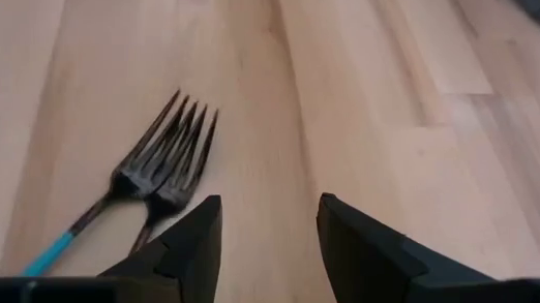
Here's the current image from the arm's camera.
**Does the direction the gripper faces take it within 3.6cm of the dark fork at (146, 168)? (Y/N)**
N

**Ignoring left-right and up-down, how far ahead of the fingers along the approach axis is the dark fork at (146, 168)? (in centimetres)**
~4.9cm

